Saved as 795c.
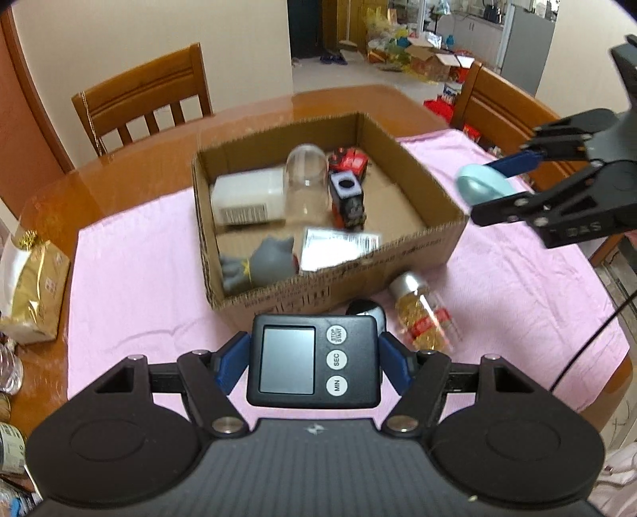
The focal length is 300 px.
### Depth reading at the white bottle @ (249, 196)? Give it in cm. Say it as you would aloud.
Thirty-one centimetres.

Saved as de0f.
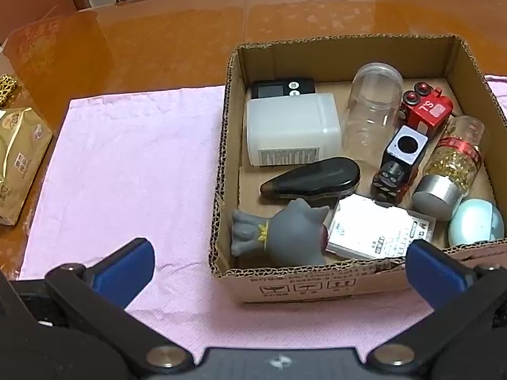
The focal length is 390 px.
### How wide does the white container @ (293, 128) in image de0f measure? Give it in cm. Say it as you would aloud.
Eight centimetres.

